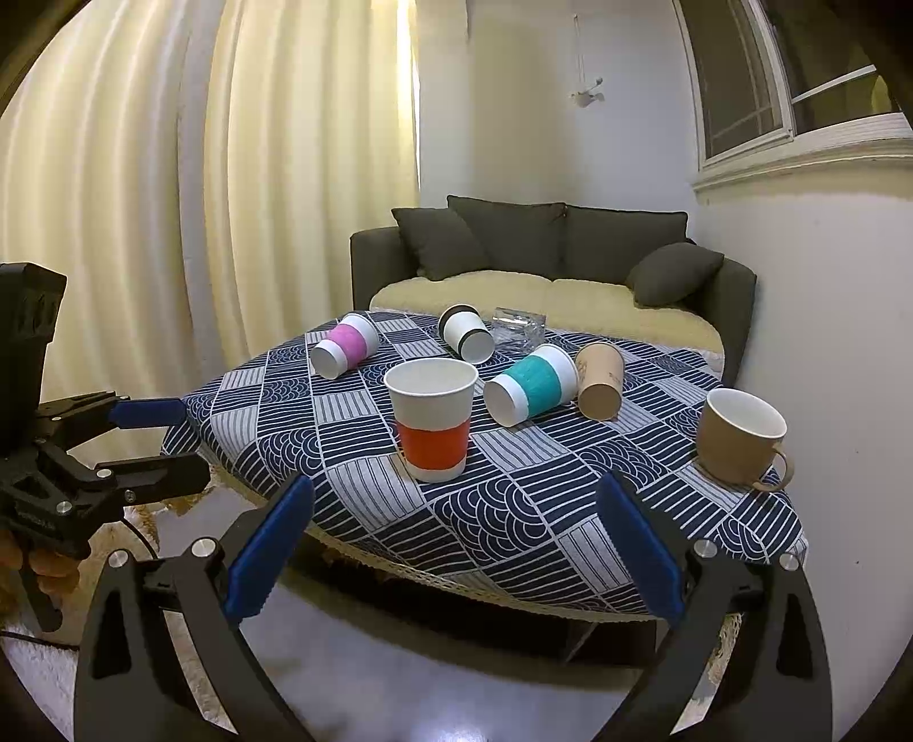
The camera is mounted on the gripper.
If you nudge a selection box from the teal-banded cup at (531, 384) to the pink-banded cup at (344, 345) on this image using arrow keys, do you press left or right? Answer: Left.
Between the pink-banded cup at (344, 345) and the teal-banded cup at (531, 384), which would min() with key set to pixel x return, the teal-banded cup at (531, 384) or the pink-banded cup at (344, 345)? Answer: The pink-banded cup.
Were the black-banded cup at (467, 333) and the brown mug swapped, would the camera then see the brown mug to the left or right of the black-banded cup at (467, 333)? Answer: Left.
If a sensor reports each object's distance from the lens in meters, which reading would be higher, the black-banded cup at (467, 333) or the brown mug? Answer: The black-banded cup.
The brown mug would linger in the frame longest under a pan in which direction, right or left? Answer: Right.
